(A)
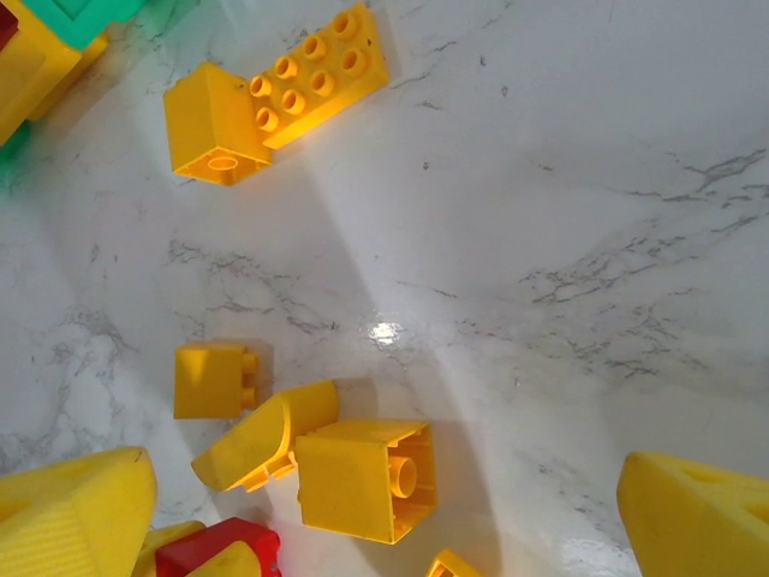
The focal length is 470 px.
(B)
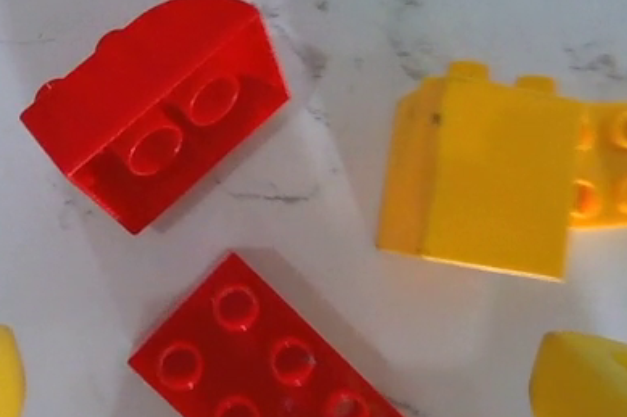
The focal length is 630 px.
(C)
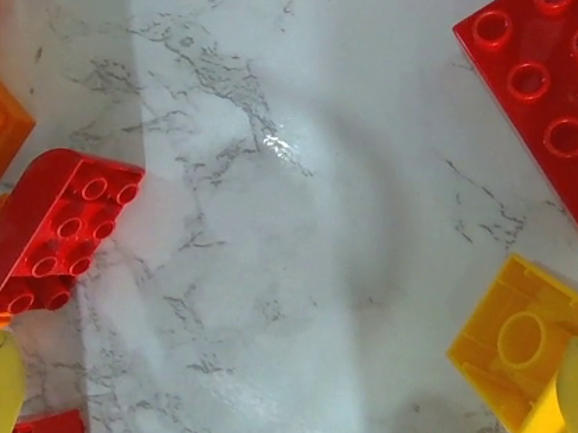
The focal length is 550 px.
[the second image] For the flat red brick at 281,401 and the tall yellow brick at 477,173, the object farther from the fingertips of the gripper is the tall yellow brick.
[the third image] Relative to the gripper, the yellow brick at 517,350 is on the right.
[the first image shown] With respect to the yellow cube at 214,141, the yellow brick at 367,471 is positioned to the right in the frame.
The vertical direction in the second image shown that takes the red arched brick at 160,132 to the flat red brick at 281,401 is down.
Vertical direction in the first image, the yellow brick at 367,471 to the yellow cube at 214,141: up.
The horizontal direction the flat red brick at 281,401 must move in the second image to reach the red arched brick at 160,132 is left.
